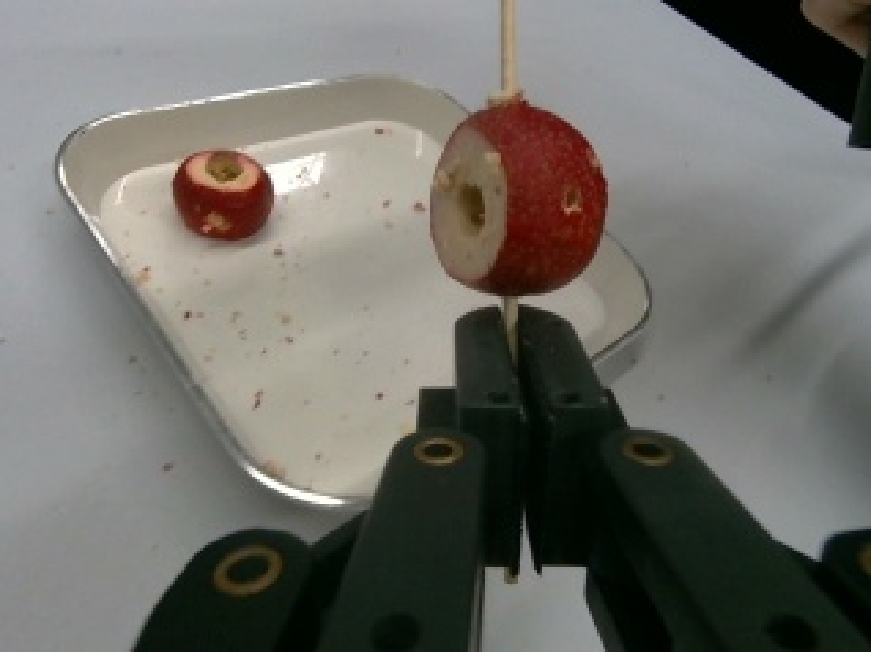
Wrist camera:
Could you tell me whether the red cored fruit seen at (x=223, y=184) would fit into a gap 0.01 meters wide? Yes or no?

No.

